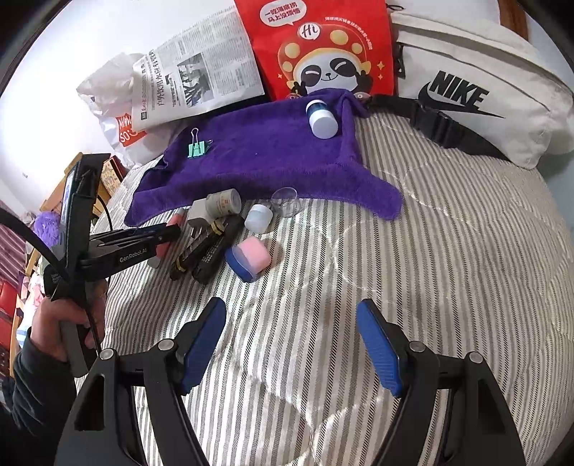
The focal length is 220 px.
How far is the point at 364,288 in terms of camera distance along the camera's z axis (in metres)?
0.163

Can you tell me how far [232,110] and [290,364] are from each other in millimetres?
422

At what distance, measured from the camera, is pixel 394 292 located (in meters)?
0.154

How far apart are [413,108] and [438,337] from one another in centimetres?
29.7

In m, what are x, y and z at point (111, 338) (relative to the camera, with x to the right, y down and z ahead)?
(-0.227, 0.120, 0.191)

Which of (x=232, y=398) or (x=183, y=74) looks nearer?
(x=232, y=398)

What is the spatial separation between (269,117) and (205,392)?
402mm

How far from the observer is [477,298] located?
0.129 m

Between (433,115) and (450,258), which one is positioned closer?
(450,258)

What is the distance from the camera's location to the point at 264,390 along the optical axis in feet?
0.448

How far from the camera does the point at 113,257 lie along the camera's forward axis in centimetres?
13.9

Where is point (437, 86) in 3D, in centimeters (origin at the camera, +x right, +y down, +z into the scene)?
(21.4, -23.2, 20.9)

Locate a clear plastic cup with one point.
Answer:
(286, 201)

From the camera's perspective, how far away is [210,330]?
3.47 inches

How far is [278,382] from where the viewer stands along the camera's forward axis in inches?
5.42

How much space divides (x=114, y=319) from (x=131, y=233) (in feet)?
0.384

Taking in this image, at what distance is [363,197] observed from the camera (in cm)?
19.4

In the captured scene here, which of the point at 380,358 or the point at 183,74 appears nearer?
the point at 380,358
